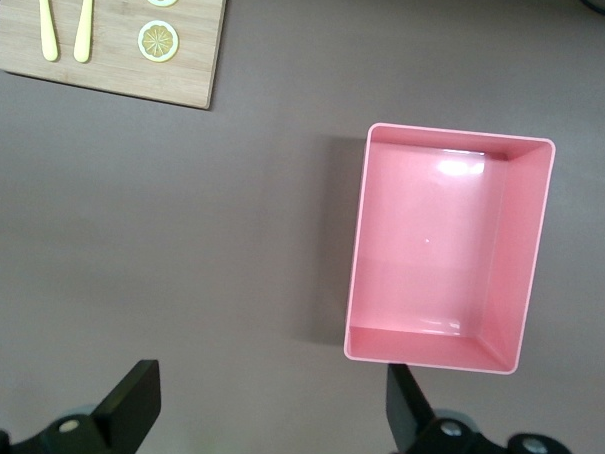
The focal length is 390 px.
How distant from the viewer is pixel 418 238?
1.998ft

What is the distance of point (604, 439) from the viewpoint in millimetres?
639

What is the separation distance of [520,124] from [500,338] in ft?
1.061

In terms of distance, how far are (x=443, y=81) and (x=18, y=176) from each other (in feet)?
2.257

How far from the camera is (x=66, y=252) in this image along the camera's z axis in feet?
2.080

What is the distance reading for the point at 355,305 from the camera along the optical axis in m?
0.624

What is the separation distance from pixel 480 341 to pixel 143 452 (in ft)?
1.989

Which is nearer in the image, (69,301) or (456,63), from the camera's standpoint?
(456,63)

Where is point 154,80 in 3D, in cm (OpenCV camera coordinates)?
(-22.5, -22.3, 58.7)

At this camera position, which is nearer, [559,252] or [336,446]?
[559,252]

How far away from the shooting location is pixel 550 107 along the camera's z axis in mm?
580

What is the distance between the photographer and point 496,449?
102mm

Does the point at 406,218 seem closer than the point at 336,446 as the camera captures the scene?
Yes

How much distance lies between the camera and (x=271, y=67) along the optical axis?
0.588 meters

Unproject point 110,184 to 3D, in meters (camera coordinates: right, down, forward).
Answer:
(-0.308, -0.068, 0.618)

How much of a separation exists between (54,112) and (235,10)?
0.327 m

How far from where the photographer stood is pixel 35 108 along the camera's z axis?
1.994 feet

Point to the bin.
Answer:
(359,249)
